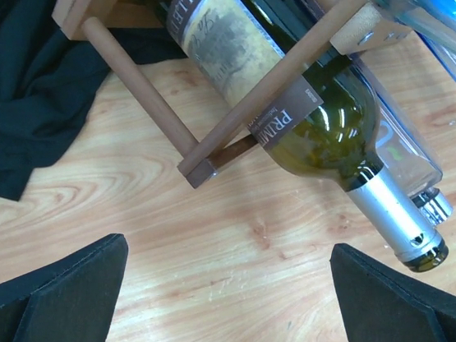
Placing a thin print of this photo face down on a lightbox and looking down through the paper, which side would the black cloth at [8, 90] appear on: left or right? Right
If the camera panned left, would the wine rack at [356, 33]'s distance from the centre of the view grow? Yes
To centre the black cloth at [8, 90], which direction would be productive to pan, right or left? Left
